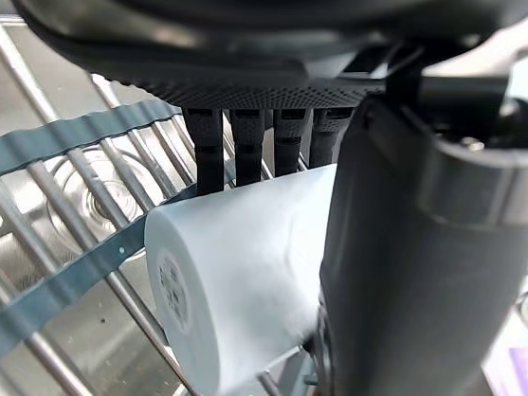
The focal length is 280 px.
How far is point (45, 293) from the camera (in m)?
0.092
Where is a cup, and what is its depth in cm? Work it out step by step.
Position in the image: (247, 273)
Edges: (234, 189), (275, 358)
Apparent size = sqrt((275 - 234)^2 + (358 - 189)^2) = 174 px
Actual size ≈ 5.0 cm
Distance = focal length * actual size / apparent size = 280 * 5.0 / 174 = 8.0 cm
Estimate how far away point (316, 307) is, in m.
0.076
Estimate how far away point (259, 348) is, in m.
0.072
